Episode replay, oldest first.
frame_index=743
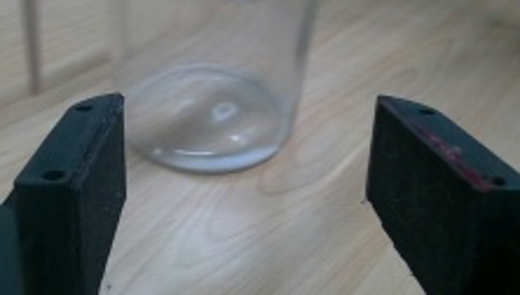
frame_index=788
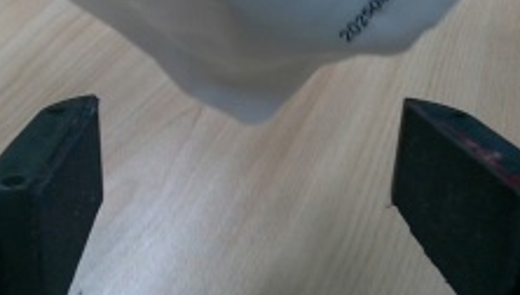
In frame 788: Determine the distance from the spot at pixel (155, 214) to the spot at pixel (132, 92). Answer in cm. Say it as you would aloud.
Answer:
Seven centimetres
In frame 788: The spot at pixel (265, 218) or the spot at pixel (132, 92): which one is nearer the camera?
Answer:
The spot at pixel (265, 218)
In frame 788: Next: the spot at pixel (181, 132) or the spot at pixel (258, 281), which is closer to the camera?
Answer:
The spot at pixel (258, 281)
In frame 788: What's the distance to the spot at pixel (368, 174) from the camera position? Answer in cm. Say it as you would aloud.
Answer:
Nineteen centimetres
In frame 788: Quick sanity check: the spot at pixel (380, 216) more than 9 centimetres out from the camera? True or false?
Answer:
True
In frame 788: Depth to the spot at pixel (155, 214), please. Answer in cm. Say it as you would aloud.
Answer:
Seventeen centimetres
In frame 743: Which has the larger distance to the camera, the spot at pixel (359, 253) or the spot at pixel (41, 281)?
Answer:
The spot at pixel (359, 253)
